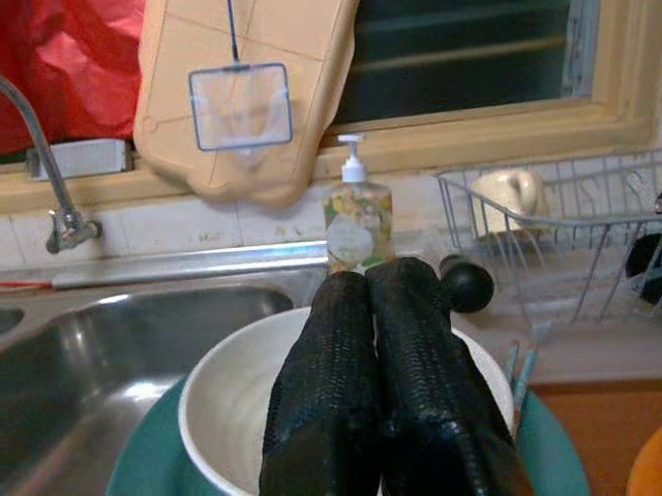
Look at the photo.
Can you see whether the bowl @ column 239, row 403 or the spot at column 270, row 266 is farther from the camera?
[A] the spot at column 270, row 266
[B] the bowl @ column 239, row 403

A

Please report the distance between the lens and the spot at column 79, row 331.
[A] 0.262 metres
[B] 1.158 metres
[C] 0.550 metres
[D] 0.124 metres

C

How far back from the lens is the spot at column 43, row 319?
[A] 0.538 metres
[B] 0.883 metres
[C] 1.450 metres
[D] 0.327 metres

A

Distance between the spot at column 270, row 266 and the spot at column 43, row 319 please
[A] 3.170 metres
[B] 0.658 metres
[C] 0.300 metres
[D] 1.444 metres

C

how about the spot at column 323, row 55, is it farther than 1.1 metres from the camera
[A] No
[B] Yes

A

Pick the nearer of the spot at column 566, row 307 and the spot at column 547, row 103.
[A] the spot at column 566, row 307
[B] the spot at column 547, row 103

A

